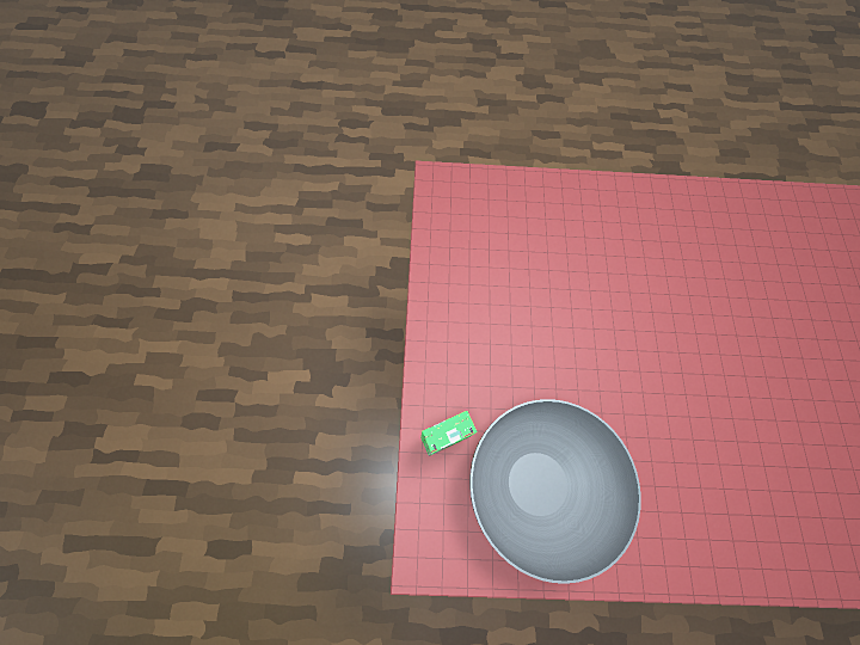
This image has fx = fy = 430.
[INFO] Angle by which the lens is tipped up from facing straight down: 19°
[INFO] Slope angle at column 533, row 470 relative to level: 0°
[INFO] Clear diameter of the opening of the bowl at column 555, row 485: 230 mm
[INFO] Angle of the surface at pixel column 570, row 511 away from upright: 63°
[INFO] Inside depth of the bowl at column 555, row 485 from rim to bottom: 88 mm
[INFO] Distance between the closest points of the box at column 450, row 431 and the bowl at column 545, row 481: 11 mm
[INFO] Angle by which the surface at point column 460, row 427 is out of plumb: 90°
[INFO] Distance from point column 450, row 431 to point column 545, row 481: 205 mm
